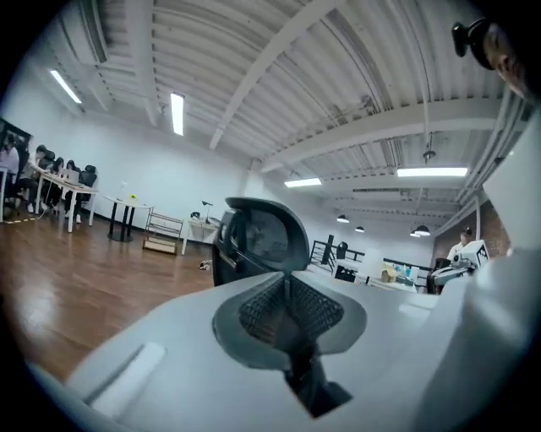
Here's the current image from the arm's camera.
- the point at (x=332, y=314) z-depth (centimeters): 5.6
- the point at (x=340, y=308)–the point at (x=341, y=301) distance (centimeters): 0.4
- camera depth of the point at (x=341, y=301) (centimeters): 5.5
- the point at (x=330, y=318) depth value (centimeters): 5.7
